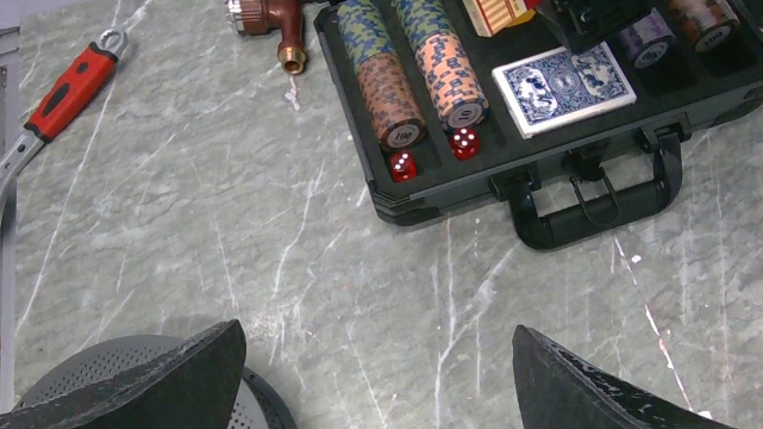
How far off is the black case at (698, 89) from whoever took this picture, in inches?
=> 15 in.
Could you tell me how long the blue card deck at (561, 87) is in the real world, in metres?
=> 0.09 m.
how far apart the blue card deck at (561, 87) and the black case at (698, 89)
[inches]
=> 4 in.
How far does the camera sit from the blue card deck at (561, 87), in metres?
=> 0.39 m.
